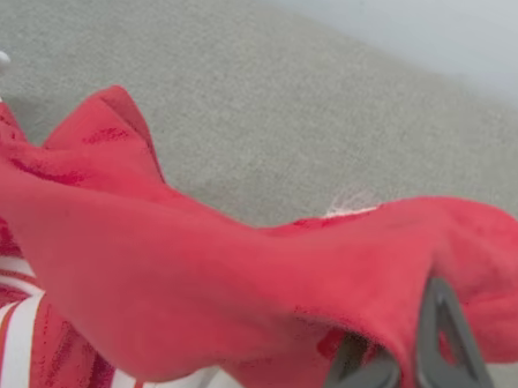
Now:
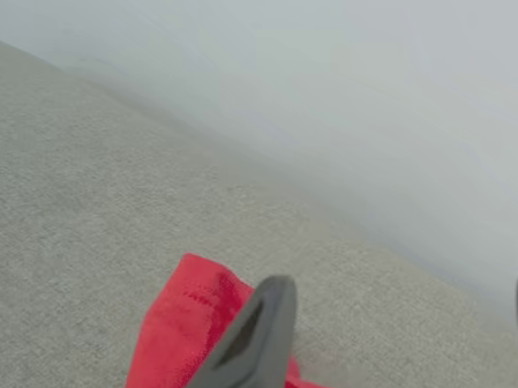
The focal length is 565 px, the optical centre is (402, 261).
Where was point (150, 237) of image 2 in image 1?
out of view
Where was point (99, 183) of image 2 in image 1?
out of view
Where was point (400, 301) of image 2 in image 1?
[272, 16]
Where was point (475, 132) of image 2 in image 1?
out of view
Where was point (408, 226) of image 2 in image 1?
out of view
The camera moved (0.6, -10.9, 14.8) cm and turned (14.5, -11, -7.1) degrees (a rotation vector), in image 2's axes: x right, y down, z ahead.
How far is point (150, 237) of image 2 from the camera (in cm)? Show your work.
Match in image 1: out of view, so can't triangulate
Depth ≈ 34.9 cm
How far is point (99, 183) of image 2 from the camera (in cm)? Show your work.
Match in image 1: out of view, so can't triangulate
Depth ≈ 38.2 cm
